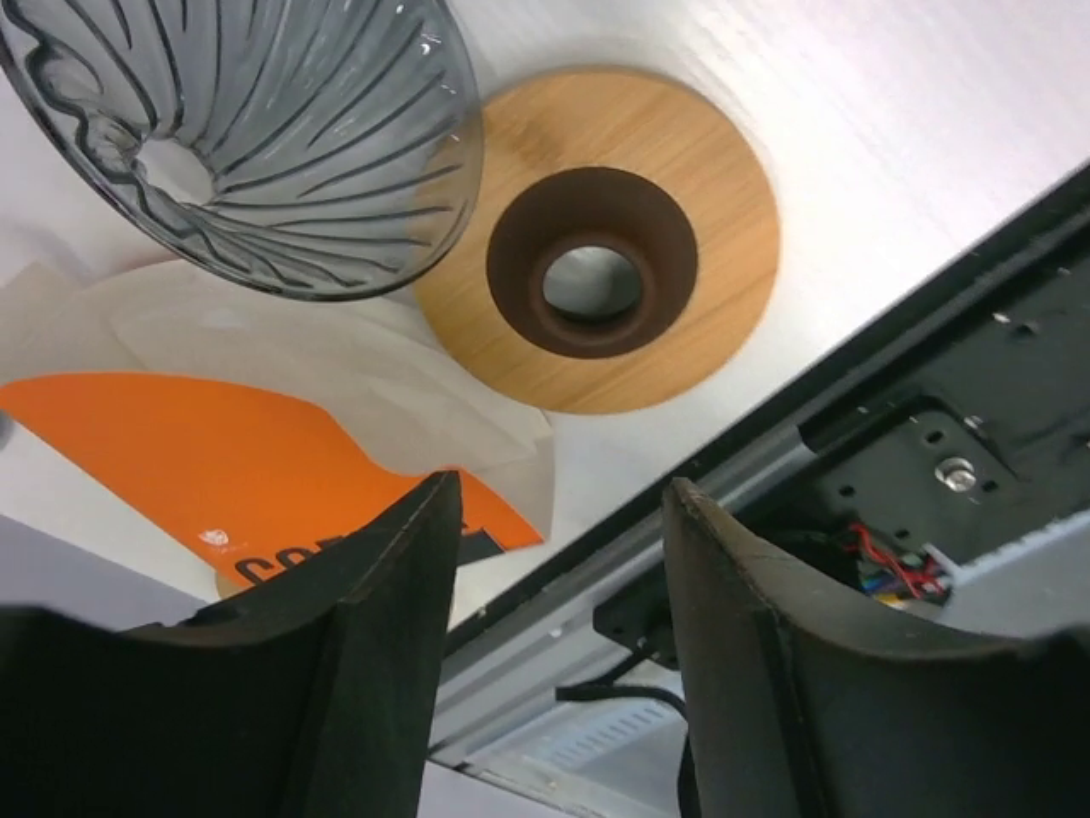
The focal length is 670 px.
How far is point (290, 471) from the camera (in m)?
0.216
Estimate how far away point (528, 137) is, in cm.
19.9
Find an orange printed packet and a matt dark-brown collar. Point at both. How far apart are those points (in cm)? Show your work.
Orange printed packet: pixel (186, 452), depth ≈ 21.2 cm
Matt dark-brown collar: pixel (666, 239), depth ≈ 21.4 cm
Gap across the image ≈ 16.9 cm
Depth gap = 21.4 - 21.2 = 0.2 cm
Total distance = √(gap across the image² + depth gap²) = √(16.9² + 0.2²) = 16.9 cm
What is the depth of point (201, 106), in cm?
19.7
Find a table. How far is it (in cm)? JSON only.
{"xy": [886, 103], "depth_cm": 19.1}
